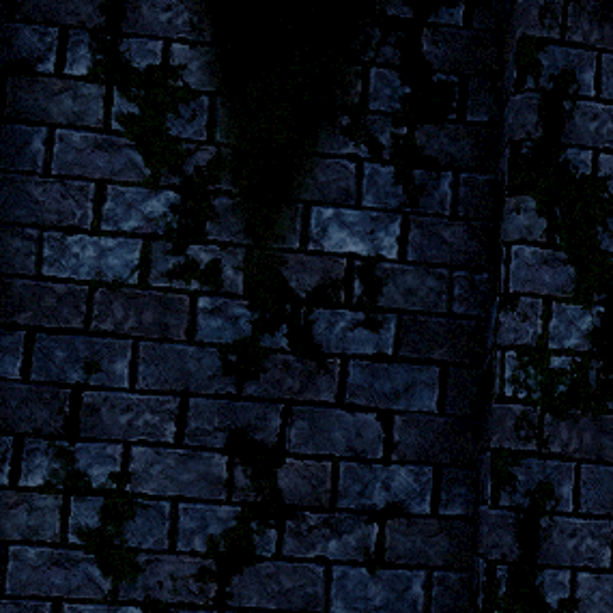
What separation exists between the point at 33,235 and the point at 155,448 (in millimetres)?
909

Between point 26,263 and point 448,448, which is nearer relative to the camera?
point 448,448

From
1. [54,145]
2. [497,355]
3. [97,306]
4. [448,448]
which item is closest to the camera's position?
[497,355]

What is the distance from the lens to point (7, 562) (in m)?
2.50

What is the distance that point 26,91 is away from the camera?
9.79 feet

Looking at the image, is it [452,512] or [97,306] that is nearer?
[452,512]

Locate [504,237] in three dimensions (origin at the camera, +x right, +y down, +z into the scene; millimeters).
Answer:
(707, -231, 2461)

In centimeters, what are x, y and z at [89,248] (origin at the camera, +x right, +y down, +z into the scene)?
(-78, -18, 280)

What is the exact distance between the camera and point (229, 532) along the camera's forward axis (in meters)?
2.48

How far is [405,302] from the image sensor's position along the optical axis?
8.79 ft

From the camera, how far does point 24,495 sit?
8.41ft

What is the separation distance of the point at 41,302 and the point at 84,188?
18.0 inches

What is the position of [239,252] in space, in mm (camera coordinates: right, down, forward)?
(-233, -175, 2767)

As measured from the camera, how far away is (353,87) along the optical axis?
9.59 ft

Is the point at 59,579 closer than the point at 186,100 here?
Yes

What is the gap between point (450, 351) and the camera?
2.61 metres

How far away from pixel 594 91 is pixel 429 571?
1834 mm

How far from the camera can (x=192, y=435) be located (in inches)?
102

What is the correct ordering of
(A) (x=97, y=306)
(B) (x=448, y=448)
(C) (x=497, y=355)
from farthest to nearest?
(A) (x=97, y=306), (B) (x=448, y=448), (C) (x=497, y=355)

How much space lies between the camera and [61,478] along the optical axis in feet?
8.44

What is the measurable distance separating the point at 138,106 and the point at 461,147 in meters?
1.24

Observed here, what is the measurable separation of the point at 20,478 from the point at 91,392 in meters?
0.39

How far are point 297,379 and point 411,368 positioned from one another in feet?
1.42
